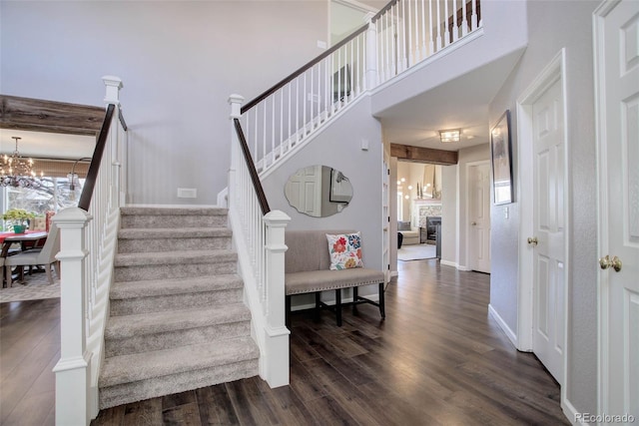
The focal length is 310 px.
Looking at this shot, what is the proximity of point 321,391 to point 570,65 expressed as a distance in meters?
2.33

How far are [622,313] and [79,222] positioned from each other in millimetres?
2461

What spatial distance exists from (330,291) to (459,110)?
2647mm

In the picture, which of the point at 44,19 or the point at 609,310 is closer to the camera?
the point at 609,310

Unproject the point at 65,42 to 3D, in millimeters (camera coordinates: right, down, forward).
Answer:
(-2963, -1991, 3611)

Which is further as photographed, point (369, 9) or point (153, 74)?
point (369, 9)

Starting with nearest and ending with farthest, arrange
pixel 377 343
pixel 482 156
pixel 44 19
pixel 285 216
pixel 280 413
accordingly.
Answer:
1. pixel 280 413
2. pixel 285 216
3. pixel 377 343
4. pixel 44 19
5. pixel 482 156

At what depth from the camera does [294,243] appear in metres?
3.42

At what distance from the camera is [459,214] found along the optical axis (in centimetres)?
606

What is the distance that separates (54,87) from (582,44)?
4.86 meters

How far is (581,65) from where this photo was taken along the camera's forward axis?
1.57m

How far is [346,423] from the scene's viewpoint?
1.62m

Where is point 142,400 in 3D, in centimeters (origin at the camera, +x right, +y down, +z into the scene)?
(-103, 109, 180)

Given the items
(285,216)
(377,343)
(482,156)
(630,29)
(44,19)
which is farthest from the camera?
(482,156)

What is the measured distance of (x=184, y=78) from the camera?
13.5 ft

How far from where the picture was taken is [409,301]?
12.8 feet

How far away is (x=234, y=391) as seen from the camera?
6.24ft

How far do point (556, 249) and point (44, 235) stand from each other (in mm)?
7086

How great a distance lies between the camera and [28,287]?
450 centimetres

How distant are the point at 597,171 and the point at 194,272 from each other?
2.65 meters

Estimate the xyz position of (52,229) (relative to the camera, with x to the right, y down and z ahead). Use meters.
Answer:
(-3.94, 0.25, 4.57)

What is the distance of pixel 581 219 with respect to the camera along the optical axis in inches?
61.7
